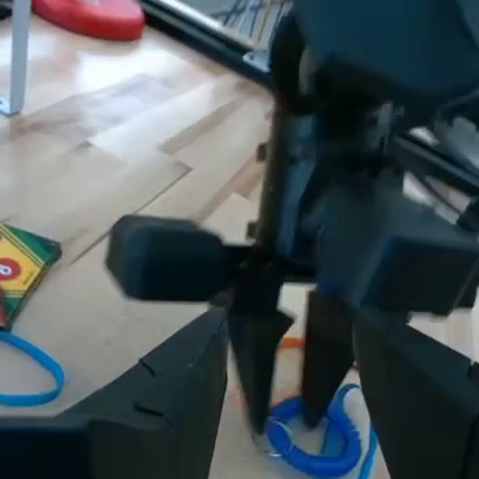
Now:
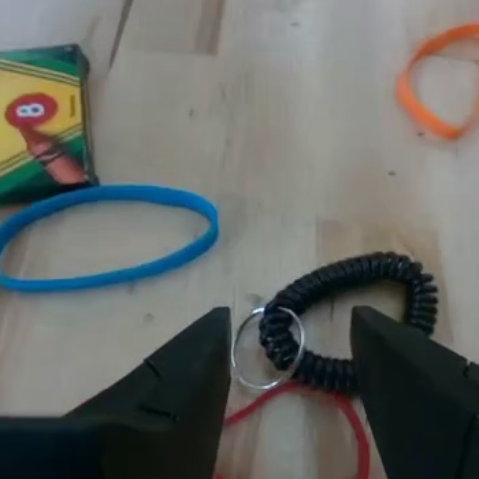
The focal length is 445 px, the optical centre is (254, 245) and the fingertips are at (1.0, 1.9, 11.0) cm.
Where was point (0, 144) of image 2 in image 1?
out of view
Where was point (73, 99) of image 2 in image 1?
[31, 274]
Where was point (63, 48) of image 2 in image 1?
[50, 242]
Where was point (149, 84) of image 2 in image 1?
[86, 286]
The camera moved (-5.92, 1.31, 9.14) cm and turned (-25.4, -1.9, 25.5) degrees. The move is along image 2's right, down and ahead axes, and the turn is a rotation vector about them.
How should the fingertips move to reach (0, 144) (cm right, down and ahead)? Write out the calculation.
Same point in image 1: out of view, so can't triangulate
Estimated depth ~ 15.3 cm
Right of the camera = (x - centre x) * depth / focal length = (0 - 254) * 15.3 / 445 = -8.7 cm
Down from the camera = (y - centre y) * depth / focal length = (144 - 245) * 15.3 / 445 = -3.5 cm
Offset = (right, down, depth) - fingertips = (-8.7, -3.5, 15.3) - (1.0, 1.9, 11.0) = (-9.7, -5.4, 4.3) cm
If I closed now, would that point be between the fingertips? no
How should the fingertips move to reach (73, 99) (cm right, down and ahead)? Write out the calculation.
Same point in image 1: (31, 274)
Lens distortion: small
Without the rotation = (31, 274) rotated by (25.4, 1.9, -25.5) degrees = (35, 172)
Disparity in y = 172 - 99 = 73 px
Pixels from centre = 172 - 245 = -73 px
Depth = (focal length * move down - pixels from centre * move ahead) / disparity = (445 * 1.31 - (-73) * 9.14) / 73 = (582.95 - (-667.22)) / 73 = 1250.17 / 73 = 17.1 cm
Right of the camera = (x - centre x) * depth / focal length = (73 - 254) * 17.1 / 445 = -7.0 cm
Down from the camera = (y - centre y) * depth / focal length = (99 - 245) * 17.1 / 445 = -5.6 cm
Offset = (right, down, depth) - fingertips = (-7.0, -5.6, 17.1) - (1.0, 1.9, 11.0) = (-8.0, -7.5, 6.1) cm
If I closed now, would that point be between the fingertips? no
